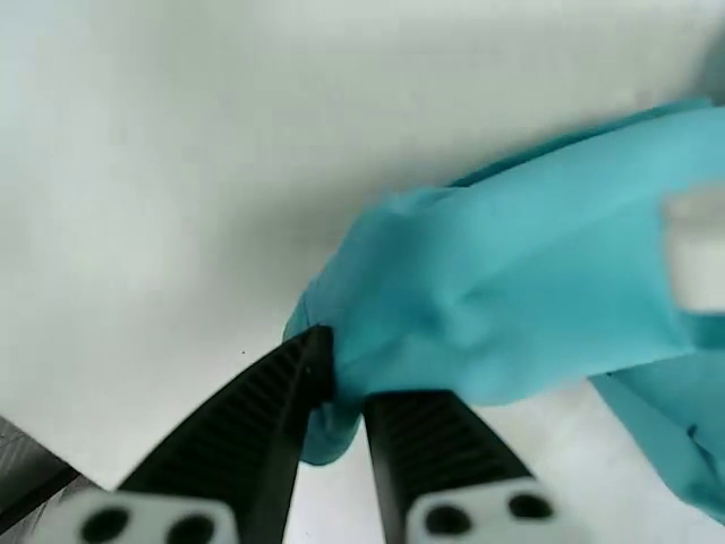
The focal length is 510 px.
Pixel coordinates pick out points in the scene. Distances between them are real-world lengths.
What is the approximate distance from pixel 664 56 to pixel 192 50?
0.170 metres

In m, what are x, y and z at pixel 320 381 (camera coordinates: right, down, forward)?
(-0.010, 0.026, 0.122)

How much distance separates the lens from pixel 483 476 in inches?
3.37

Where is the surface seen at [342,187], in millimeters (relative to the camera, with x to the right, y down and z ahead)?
(-7, -32, 196)

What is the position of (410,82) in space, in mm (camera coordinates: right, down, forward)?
(18, -69, 186)

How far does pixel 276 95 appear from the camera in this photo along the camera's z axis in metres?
0.196

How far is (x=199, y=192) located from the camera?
0.207 meters

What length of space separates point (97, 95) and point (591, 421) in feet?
0.760

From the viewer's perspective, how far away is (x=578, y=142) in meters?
0.177

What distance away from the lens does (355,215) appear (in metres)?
0.197

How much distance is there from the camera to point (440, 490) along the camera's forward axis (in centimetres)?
8.3

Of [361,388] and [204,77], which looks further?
[204,77]

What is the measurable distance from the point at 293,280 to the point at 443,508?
13.9 centimetres

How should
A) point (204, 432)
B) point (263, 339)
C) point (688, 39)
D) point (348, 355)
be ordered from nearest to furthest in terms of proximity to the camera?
1. point (204, 432)
2. point (348, 355)
3. point (688, 39)
4. point (263, 339)

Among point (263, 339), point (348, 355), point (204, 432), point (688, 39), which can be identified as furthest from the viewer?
point (263, 339)

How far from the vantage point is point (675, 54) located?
0.170 metres

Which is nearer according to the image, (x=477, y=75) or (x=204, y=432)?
(x=204, y=432)

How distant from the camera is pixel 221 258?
0.209 m

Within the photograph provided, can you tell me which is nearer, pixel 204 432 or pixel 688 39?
pixel 204 432

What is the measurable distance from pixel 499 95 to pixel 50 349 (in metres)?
0.217

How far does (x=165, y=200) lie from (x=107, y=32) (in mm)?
70

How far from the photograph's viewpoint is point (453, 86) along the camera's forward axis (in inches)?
7.23

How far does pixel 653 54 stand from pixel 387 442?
15.8 cm
